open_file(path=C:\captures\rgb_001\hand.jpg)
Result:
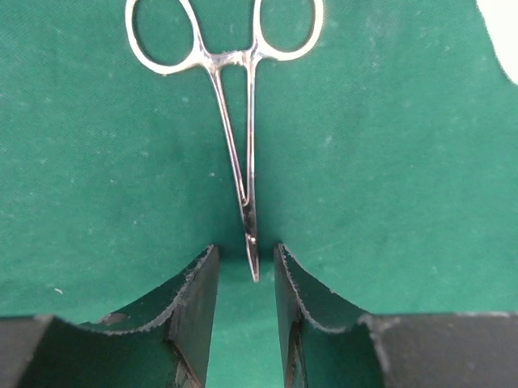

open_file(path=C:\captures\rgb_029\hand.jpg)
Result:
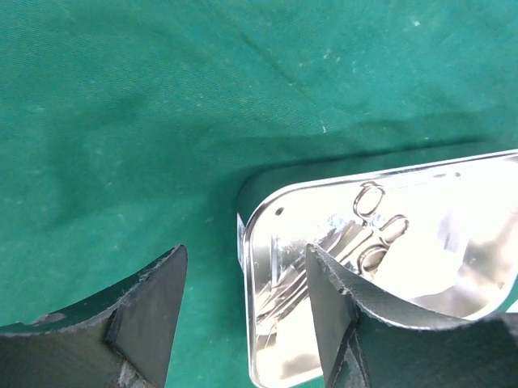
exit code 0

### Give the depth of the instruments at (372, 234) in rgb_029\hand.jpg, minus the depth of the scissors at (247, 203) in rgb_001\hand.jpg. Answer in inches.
4.5 in.

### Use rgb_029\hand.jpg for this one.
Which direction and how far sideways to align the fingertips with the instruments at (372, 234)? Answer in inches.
Right by 3.7 in.

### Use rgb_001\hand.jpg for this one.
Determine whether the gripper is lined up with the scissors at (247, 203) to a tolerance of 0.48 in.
Nope.

